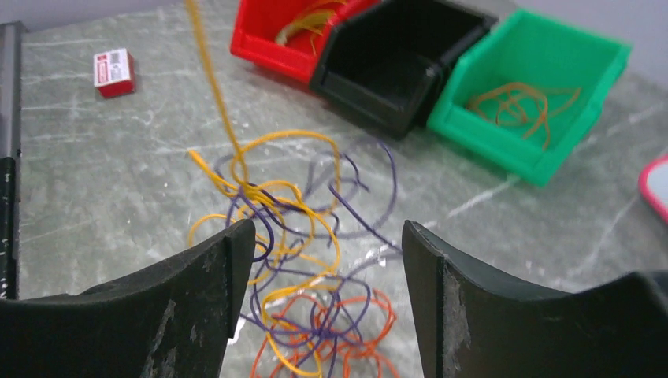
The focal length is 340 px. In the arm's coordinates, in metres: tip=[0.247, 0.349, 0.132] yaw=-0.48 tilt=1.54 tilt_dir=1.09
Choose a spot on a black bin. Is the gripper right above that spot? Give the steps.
Black bin: at (393, 50)
Going straight down, the gripper lands at: (325, 320)
Error right in the picture ≈ 0.080 m
Error up in the picture ≈ 0.338 m
Picture right, in the arm's axes = (cos(yaw), sin(yaw)) = (cos(-0.48), sin(-0.48)) = (0.887, -0.462)
Picture up, in the arm's axes = (-sin(yaw), cos(yaw)) = (0.462, 0.887)
Move = error right × picture right + error up × picture up = 0.080 × (0.887, -0.462) + 0.338 × (0.462, 0.887) = (0.227, 0.263) m
New position = tip + move = (0.247, 0.349) + (0.227, 0.263) = (0.474, 0.612) m
Distance to move = √(0.227² + 0.263²) = 0.347 m
Lined up (within 0.02 m)? 0.347 ≥ 0.02, so no
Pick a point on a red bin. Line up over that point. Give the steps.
Red bin: at (265, 16)
Going straight down, the gripper lands at: (325, 320)
Error right in the picture ≈ -0.084 m
Error up in the picture ≈ 0.349 m
Picture right, in the arm's axes = (cos(yaw), sin(yaw)) = (cos(-0.48), sin(-0.48)) = (0.887, -0.462)
Picture up, in the arm's axes = (-sin(yaw), cos(yaw)) = (0.462, 0.887)
Move = error right × picture right + error up × picture up = -0.084 × (0.887, -0.462) + 0.349 × (0.462, 0.887) = (0.087, 0.348) m
New position = tip + move = (0.247, 0.349) + (0.087, 0.348) = (0.334, 0.697) m
Distance to move = √(0.087² + 0.348²) = 0.359 m
Lined up already (within 0.02 m)? 0.359 ≥ 0.02, so no
